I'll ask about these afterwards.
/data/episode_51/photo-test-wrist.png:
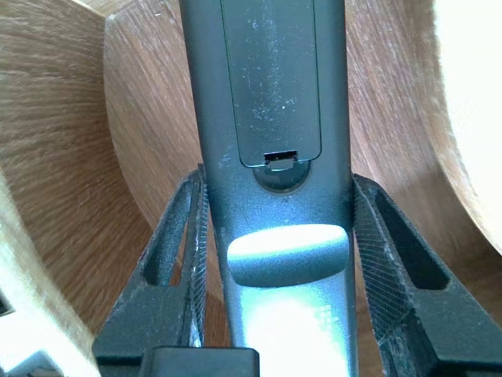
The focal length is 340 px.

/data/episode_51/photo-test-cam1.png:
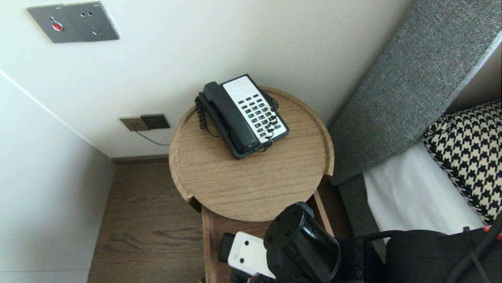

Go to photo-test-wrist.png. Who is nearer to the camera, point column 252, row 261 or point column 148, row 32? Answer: point column 252, row 261
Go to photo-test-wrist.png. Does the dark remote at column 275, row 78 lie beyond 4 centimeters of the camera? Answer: yes
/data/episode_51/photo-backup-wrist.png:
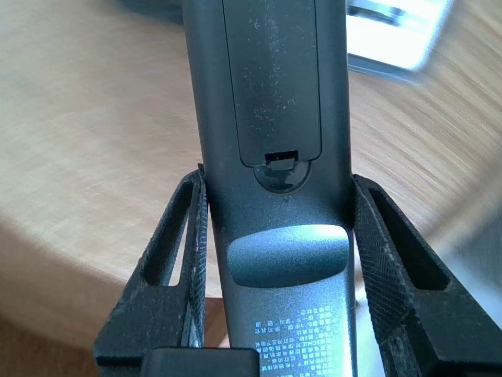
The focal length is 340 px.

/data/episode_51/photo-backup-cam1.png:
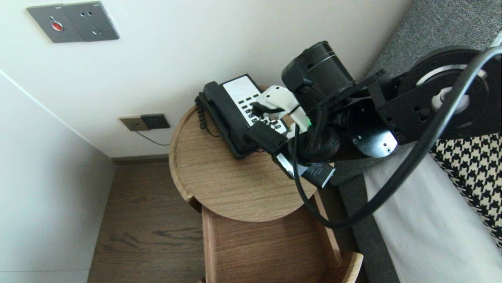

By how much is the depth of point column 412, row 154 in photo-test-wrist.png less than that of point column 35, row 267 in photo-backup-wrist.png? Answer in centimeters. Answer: 7.6 centimeters
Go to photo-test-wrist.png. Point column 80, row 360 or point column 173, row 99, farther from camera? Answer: point column 173, row 99
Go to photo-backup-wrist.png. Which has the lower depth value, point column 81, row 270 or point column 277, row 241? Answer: point column 277, row 241
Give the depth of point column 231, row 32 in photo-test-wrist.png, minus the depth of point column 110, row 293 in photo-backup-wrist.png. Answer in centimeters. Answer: -22.6 centimeters
